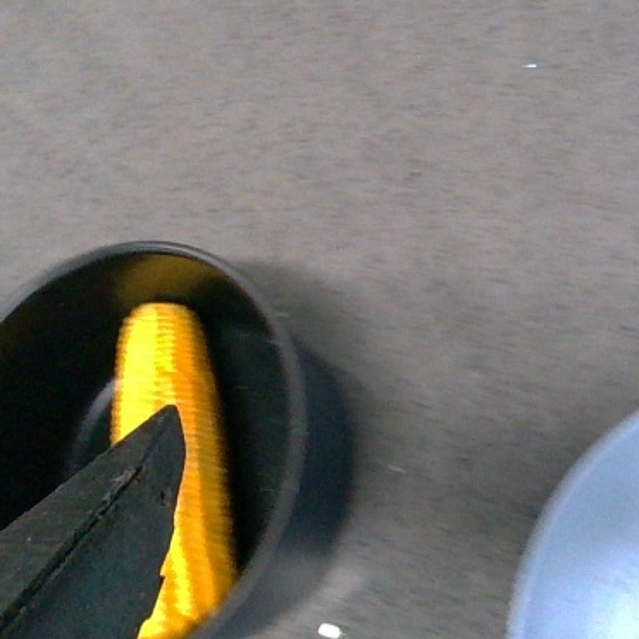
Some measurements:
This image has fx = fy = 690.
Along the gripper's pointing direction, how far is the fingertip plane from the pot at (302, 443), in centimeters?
10.1 centimeters.

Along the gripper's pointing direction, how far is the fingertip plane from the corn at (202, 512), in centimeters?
12.1 centimeters.

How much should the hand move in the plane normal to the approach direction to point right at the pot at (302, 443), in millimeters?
Left: 40 millimeters; down: 103 millimeters.

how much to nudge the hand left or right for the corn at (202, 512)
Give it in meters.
Left: 0.088 meters.

